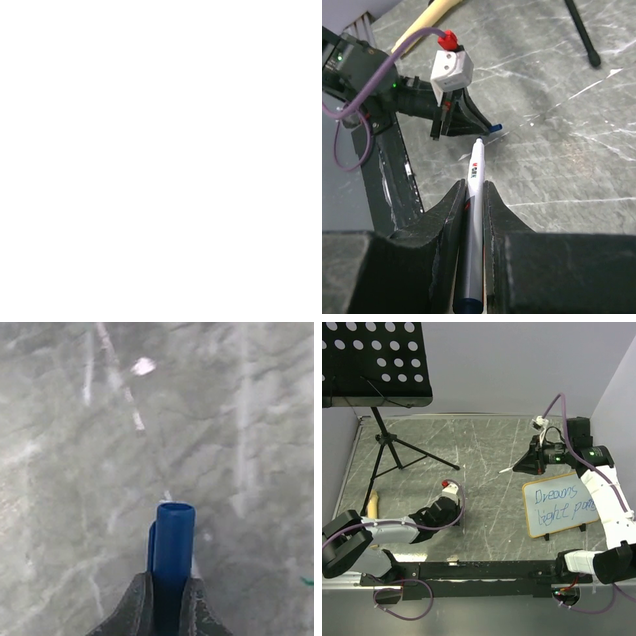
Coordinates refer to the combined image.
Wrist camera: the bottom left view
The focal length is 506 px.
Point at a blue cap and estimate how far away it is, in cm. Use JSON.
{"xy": [172, 533], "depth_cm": 13.9}
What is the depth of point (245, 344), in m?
0.178
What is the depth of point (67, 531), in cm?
16.2
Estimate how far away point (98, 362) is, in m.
0.166
